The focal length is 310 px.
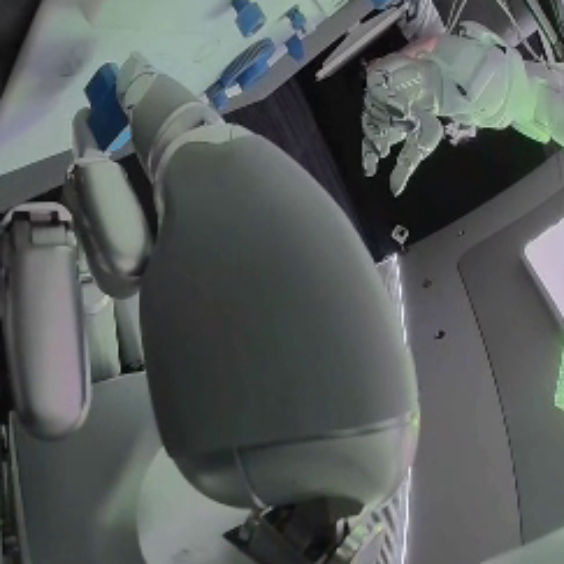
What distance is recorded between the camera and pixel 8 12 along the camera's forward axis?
0.166 ft

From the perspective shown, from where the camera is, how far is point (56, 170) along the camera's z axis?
19.1 centimetres

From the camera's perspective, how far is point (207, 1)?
0.319 ft

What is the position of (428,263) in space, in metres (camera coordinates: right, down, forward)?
(1.244, -0.073, 2.626)

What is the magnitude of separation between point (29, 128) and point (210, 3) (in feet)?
0.32

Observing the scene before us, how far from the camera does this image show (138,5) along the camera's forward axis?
7.0 centimetres

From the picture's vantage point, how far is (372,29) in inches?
57.05

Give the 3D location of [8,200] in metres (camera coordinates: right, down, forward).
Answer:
(-0.199, -0.040, 0.165)

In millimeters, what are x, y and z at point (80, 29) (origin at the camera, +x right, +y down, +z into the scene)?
(-66, -70, 75)

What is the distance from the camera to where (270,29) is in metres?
0.24

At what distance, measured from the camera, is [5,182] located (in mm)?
139

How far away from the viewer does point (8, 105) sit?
7.9cm

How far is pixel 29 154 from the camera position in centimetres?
12.5
